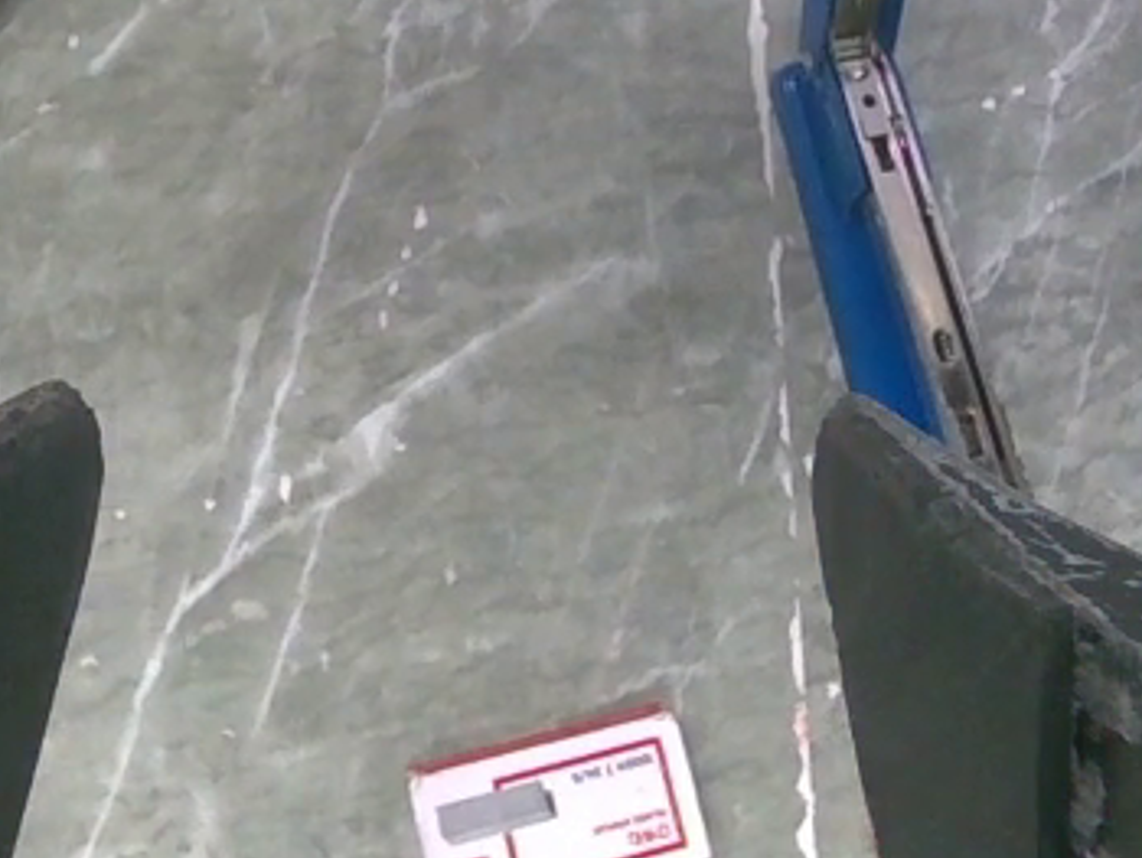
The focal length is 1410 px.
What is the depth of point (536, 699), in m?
0.366
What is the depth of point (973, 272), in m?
0.408
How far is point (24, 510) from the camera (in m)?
0.126
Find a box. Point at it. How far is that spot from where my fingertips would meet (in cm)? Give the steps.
Where the fingertips would meet: at (450, 419), depth ≈ 14.9 cm
Box: at (562, 820), depth ≈ 34.4 cm
Ahead = object depth - fingertip depth = 34.4 - 14.9 = 19.5 cm
Right of the fingertips ≈ 1.9 cm
Down from the fingertips ≈ 12.1 cm
Distance = √(ahead² + right² + down²) = √(19.5² + 1.9² + 12.1²) = 23.0 cm
